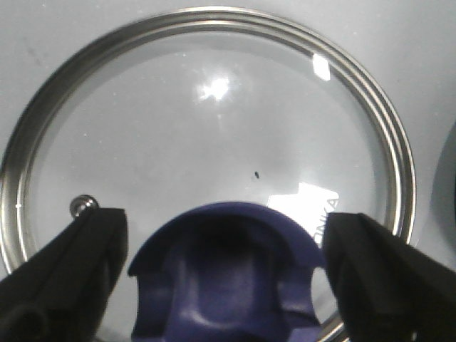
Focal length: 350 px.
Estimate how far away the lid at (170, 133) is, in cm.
14.7
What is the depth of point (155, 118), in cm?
14.8
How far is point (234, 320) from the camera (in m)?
0.114
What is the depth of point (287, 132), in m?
0.156
